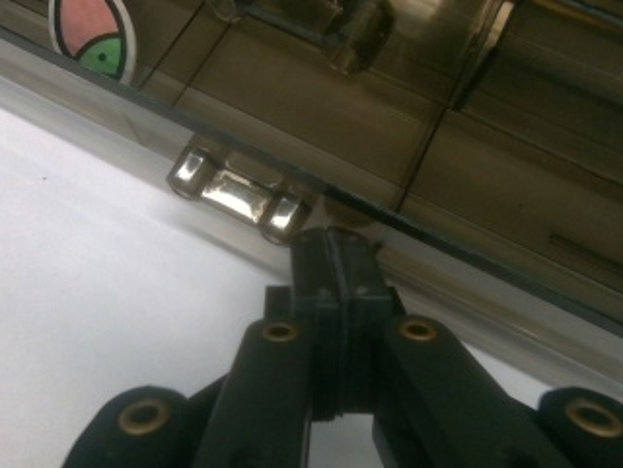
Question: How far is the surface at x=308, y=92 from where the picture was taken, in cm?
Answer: Approximately 12.3 cm.

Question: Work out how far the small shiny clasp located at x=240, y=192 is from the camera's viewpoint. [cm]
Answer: Approximately 9.2 cm.

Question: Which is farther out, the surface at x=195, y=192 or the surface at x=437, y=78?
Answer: The surface at x=437, y=78.

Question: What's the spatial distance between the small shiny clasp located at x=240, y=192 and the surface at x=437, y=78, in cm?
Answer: Approximately 7.6 cm.

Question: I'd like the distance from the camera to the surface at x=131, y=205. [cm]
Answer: Approximately 11.9 cm.

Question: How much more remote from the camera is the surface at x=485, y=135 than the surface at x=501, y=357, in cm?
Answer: Approximately 2.7 cm.

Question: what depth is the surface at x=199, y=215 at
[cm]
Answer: Approximately 12.0 cm.

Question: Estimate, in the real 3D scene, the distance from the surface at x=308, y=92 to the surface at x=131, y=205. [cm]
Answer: Approximately 6.1 cm.

